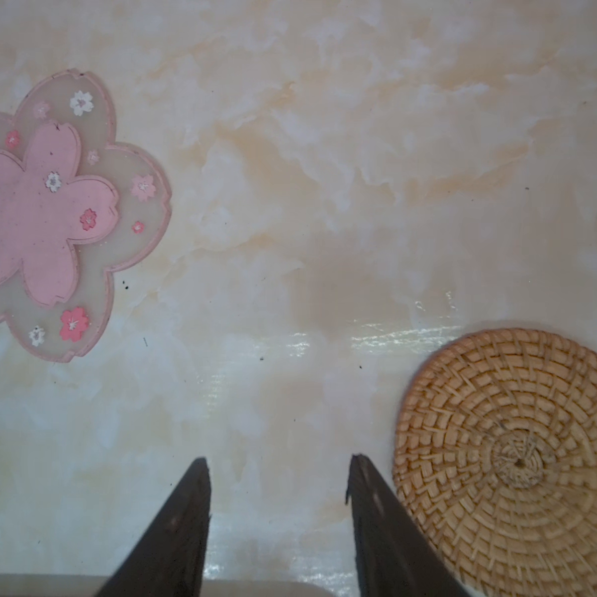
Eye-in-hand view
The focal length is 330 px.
gripper approach distance the tan woven rattan coaster seen at (531, 460)	3.4 cm
the tan woven rattan coaster seen at (531, 460) side relative to gripper (left/right)	right
